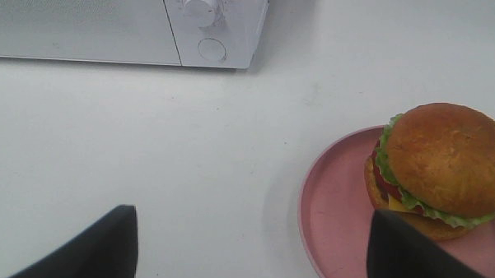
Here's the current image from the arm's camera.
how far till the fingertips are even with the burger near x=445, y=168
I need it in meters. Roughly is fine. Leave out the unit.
0.18
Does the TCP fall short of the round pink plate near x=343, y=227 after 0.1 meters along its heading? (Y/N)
Y.
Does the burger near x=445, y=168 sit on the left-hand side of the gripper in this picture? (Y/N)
N.
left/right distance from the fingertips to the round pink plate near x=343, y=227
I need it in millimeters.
right: 86
